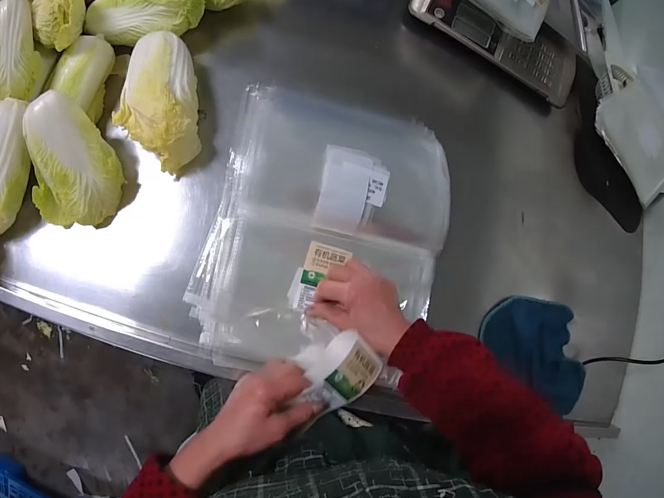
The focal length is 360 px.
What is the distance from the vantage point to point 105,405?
1.036 meters

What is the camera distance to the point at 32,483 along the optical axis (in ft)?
2.758

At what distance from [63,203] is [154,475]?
1.128 ft

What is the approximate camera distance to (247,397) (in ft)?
1.021

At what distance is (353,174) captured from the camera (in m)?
0.432

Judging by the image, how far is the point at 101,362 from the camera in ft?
3.435

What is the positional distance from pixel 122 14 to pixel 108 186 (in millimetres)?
271

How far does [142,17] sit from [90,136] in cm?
20.7

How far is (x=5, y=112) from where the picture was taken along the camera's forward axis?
30.1 cm

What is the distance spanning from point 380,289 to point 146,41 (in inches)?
16.69

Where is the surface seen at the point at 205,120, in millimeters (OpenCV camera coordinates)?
(-166, -182, 460)

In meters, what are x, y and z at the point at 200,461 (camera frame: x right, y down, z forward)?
(-0.114, 0.200, 0.281)

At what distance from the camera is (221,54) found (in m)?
0.486

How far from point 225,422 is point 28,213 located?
1.432 feet

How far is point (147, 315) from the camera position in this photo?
0.418 metres

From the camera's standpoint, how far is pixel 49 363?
99.2 centimetres

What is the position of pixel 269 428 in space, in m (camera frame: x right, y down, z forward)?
(-0.053, 0.168, 0.306)

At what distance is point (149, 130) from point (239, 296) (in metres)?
0.231
